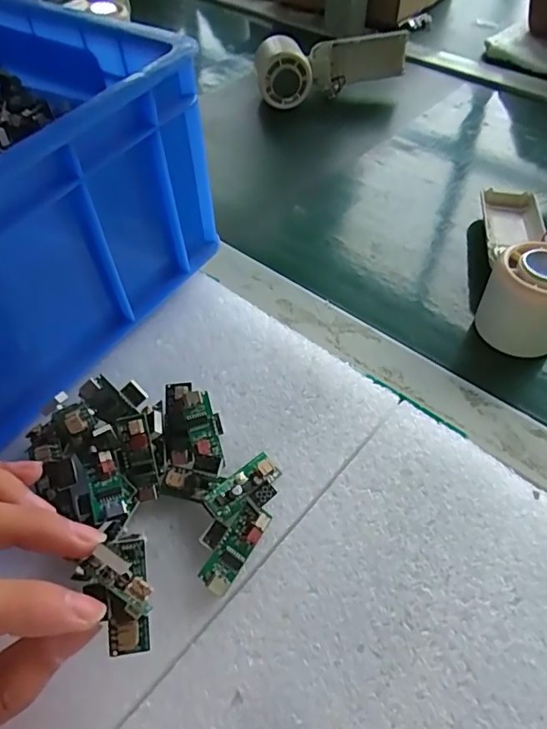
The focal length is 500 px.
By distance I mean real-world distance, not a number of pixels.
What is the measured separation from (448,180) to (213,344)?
0.298m

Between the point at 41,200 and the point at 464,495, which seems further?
the point at 464,495

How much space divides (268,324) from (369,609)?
0.531 feet

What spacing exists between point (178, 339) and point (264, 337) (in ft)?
0.168

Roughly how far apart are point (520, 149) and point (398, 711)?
0.522m

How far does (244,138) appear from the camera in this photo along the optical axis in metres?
0.594

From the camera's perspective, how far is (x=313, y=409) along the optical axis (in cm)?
26.3

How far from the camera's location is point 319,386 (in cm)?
27.0

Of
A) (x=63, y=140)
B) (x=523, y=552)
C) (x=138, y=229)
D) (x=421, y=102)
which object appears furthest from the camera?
(x=421, y=102)

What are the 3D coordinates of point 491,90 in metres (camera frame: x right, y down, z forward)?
(0.248, -0.312, 0.569)

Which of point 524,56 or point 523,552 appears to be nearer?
point 523,552

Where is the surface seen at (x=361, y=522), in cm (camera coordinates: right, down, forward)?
(3.9, 7.1, 22.4)

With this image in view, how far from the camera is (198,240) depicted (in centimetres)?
33.7

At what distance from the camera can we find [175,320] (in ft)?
1.007

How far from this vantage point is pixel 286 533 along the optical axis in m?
0.223

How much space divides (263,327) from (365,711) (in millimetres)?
192

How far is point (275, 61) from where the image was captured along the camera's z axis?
50.9 centimetres

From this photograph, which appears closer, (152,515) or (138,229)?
(152,515)

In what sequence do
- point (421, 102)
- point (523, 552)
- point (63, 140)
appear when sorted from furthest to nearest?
point (421, 102), point (523, 552), point (63, 140)

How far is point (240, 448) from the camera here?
0.251 m

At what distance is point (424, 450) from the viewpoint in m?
0.244

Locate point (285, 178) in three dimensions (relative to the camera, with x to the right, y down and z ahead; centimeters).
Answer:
(1.5, -23.0, 62.0)

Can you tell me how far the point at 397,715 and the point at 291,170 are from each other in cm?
56.6
